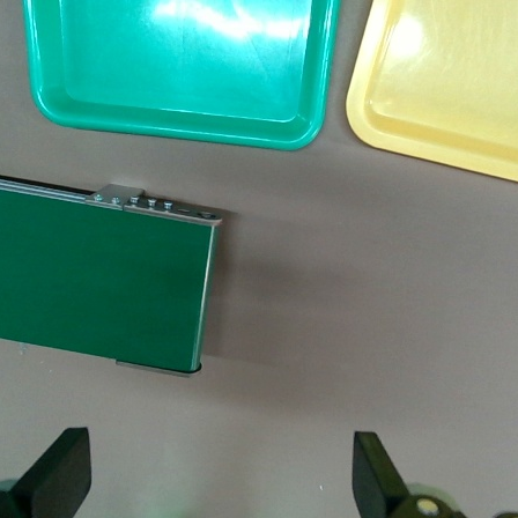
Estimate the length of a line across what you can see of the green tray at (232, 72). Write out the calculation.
Actual size ~ 25.2 cm
Edges: (30, 74), (328, 74)
Size in the image = 328 - 30 = 298 px
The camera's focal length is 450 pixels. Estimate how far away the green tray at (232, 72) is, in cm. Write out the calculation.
Depth = focal length * actual size / size in the image = 450 * 25.2 / 298 = 38.1 cm
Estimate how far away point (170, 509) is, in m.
0.614
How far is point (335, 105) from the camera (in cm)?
39.3
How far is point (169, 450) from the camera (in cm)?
57.0
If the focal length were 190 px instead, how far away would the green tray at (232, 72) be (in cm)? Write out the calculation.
Depth = focal length * actual size / size in the image = 190 * 25.2 / 298 = 16.1 cm
